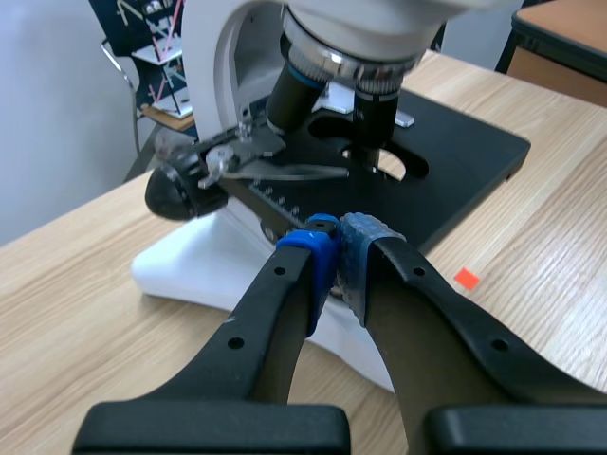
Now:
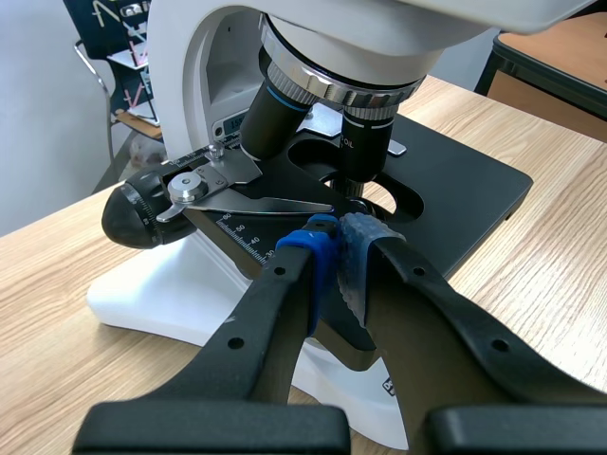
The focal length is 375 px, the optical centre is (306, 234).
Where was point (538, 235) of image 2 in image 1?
[552, 207]
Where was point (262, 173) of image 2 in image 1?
[285, 146]
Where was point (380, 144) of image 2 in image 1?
[388, 114]
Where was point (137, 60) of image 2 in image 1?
[160, 55]
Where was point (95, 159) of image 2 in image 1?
[122, 154]
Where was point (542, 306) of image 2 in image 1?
[554, 273]
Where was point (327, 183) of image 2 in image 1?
[344, 154]
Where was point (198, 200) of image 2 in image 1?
[232, 170]
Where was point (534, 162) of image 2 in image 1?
[551, 136]
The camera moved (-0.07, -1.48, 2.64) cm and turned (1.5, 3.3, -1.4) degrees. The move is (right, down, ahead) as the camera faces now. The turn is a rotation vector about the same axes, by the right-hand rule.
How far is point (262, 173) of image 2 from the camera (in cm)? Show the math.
In image 1: (285, 146)
Lens distortion: small
With the camera's turn undone = (285, 146) rotated by (-1.5, -3.3, 1.4) degrees = (265, 155)
Parallax in y = 155 - 173 = -18 px
Pixels from centre = 155 - 234 = -79 px
Depth = (focal length * move down - pixels from centre * move ahead) / parallax = (375 * (-1.48) - (-79) * 2.64) / (-18) = (-555 - (-208.56)) / (-18) = -346.44 / (-18) = 19.2 cm
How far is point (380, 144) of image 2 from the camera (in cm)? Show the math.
In image 1: (388, 114)
Lens distortion: small
With the camera's turn undone = (388, 114) rotated by (-1.5, -3.3, 1.4) degrees = (368, 128)
Parallax in y = 128 - 144 = -16 px
Pixels from centre = 128 - 234 = -106 px
Depth = (focal length * move down - pixels from centre * move ahead) / parallax = (375 * (-1.48) - (-106) * 2.64) / (-16) = (-555 - (-279.84)) / (-16) = -275.16 / (-16) = 17.2 cm
